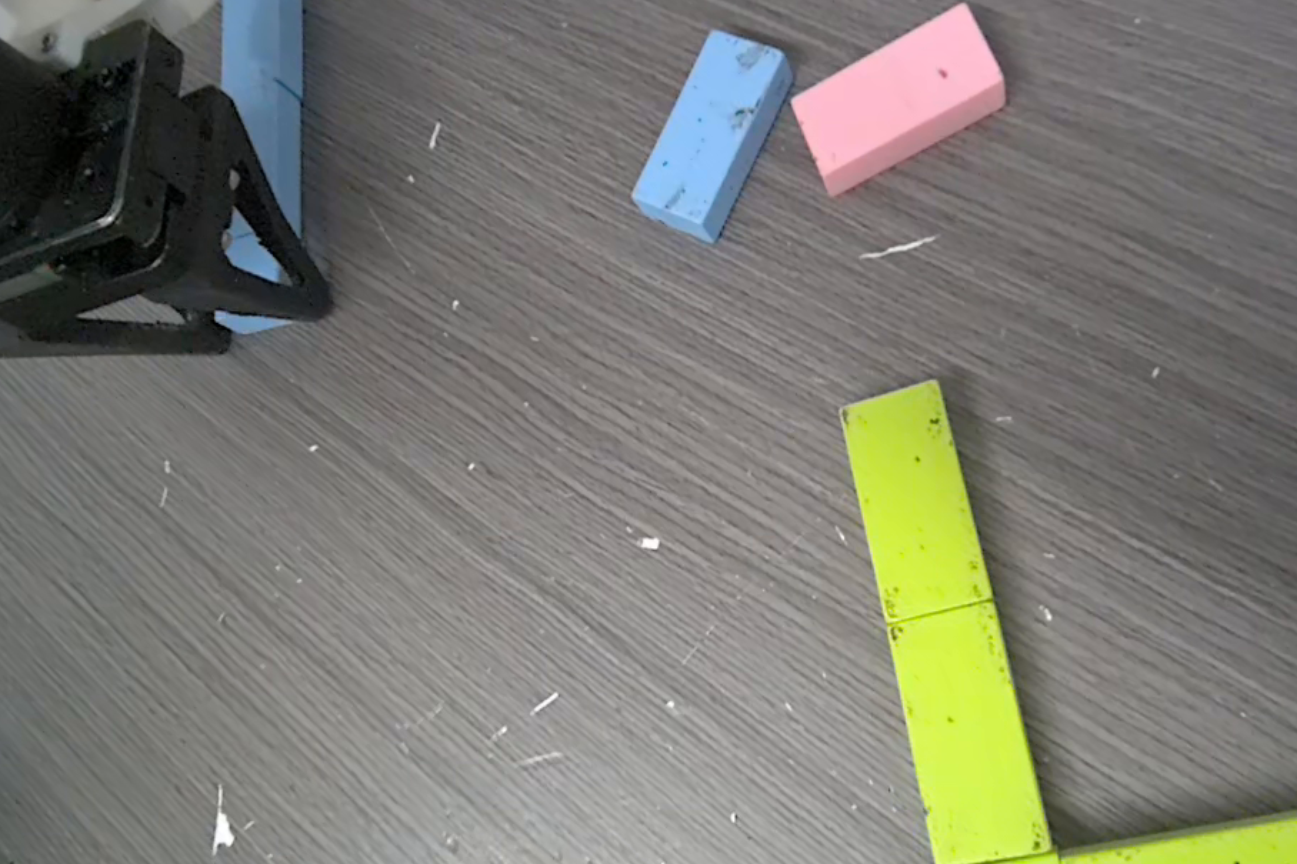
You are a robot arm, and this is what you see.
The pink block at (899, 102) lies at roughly 29.6cm from the camera.
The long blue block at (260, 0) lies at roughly 39.4cm from the camera.
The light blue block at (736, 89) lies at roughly 31.5cm from the camera.
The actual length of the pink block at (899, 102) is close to 6.1cm.
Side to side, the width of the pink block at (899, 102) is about 3.3cm.
